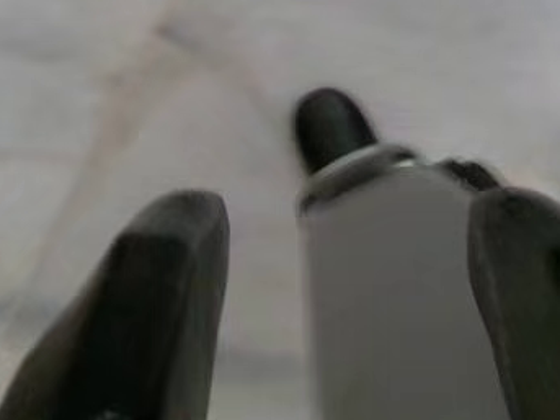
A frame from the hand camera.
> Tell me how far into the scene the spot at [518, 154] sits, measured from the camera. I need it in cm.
60.9 cm or so.
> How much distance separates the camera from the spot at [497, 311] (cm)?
Approximately 9.0 cm.
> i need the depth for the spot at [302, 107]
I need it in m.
About 0.611 m.
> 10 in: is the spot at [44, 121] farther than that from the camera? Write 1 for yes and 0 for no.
1
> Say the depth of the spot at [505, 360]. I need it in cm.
Roughly 8.7 cm from the viewpoint.
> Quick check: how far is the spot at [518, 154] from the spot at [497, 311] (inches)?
About 22.0 in, straight-line.
